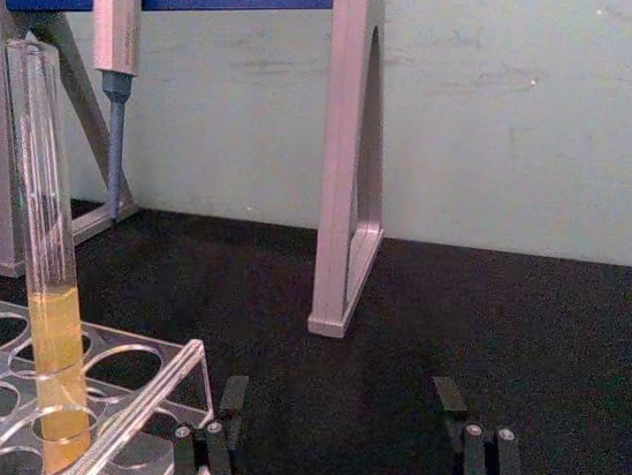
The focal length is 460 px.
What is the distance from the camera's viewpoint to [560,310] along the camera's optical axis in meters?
0.334

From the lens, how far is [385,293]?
354 millimetres

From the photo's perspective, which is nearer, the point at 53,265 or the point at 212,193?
the point at 53,265

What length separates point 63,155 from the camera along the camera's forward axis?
6.91 inches

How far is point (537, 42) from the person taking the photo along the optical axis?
1.169ft

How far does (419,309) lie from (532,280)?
111 millimetres

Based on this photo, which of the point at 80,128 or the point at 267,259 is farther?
the point at 80,128

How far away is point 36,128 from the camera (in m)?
0.166

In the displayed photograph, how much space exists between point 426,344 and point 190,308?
0.559ft

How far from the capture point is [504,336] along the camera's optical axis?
1.002ft

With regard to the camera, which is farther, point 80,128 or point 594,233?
point 80,128

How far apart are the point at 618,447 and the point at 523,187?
9.27 inches

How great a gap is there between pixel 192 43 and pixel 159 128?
0.316 feet

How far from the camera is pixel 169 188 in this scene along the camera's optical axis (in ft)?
1.663

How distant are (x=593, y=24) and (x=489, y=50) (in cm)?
7.4

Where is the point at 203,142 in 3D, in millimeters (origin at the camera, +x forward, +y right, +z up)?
(474, -117, 99)

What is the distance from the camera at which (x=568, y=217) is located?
15.71 inches

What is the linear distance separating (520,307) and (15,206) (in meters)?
0.404

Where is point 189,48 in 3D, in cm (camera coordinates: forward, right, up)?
(43.9, -12.2, 18.1)

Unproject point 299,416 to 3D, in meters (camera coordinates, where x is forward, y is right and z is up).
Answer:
(0.241, -0.009, -0.096)

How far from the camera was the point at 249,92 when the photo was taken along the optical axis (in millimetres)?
440

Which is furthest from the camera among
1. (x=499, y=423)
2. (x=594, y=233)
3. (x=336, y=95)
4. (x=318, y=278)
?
(x=594, y=233)

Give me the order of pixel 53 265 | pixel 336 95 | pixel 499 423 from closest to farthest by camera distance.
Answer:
pixel 53 265, pixel 499 423, pixel 336 95
